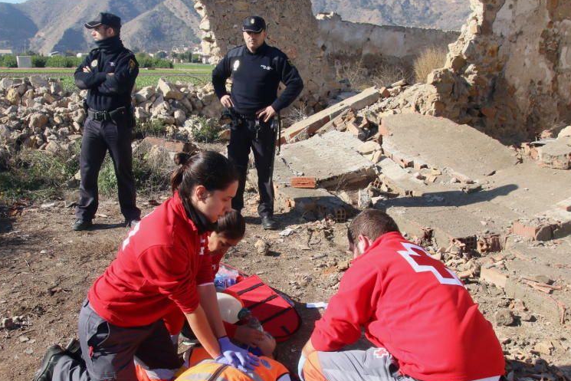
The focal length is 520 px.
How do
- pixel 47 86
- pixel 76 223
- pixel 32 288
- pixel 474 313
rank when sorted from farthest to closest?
pixel 47 86, pixel 76 223, pixel 32 288, pixel 474 313

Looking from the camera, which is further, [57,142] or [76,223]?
[57,142]

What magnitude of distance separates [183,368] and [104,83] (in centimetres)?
306

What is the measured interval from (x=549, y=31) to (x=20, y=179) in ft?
26.7

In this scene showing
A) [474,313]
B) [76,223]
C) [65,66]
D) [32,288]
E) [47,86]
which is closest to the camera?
[474,313]

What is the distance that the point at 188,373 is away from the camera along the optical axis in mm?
2239

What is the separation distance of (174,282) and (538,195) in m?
4.67

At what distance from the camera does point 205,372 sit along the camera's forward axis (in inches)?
87.5

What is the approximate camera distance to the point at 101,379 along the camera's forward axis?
226 centimetres

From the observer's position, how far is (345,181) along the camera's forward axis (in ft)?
20.2

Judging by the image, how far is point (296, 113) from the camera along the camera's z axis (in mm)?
10300

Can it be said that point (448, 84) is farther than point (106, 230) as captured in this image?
Yes

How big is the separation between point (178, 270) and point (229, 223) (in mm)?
733

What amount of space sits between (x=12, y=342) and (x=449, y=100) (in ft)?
23.2

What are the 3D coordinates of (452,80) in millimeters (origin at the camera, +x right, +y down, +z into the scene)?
(2611, -1711, 8217)

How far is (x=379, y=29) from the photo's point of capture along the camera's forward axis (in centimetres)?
1434

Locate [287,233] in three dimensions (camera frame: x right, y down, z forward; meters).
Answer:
(0.02, 0.42, 5.03)

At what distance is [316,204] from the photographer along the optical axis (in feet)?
18.1

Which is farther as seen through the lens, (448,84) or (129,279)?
(448,84)

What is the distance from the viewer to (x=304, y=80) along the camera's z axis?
10.9 m

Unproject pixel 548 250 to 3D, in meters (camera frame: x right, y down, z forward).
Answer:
(2.19, 0.50, 4.34)

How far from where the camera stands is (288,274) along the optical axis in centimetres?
419

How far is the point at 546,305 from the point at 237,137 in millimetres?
2983
